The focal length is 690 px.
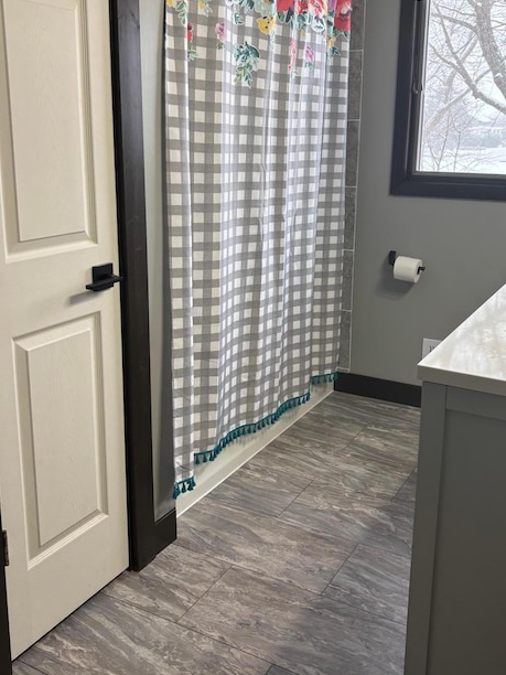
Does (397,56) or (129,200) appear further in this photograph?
(397,56)

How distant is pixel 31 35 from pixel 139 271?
700 millimetres

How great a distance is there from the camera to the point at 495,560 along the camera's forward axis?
4.67ft

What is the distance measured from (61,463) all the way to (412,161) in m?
2.20

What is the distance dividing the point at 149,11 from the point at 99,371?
1030mm

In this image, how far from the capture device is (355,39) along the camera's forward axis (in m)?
3.18

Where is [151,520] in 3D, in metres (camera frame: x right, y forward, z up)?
(-0.32, 2.23, -0.57)

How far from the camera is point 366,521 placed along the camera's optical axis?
251cm

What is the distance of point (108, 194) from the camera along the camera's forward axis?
189 cm

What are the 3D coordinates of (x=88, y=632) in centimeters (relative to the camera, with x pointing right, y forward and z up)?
(-45, 196, -80)

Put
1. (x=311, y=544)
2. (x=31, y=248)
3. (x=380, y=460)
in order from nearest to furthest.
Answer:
(x=31, y=248) → (x=311, y=544) → (x=380, y=460)

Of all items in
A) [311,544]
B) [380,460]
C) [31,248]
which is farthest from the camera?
[380,460]

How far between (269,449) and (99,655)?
1.30 m

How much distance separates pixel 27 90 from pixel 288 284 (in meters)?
1.56

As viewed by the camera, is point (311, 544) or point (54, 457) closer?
point (54, 457)

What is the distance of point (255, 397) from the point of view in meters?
2.80

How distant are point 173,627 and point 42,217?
1.17 metres

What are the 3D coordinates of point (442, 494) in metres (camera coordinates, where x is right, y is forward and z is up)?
(0.39, 1.45, -0.32)

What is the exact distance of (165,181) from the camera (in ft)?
6.86

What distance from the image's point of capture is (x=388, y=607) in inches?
82.0

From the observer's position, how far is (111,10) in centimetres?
178

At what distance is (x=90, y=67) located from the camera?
176cm

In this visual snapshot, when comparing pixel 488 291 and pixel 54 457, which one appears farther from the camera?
pixel 488 291
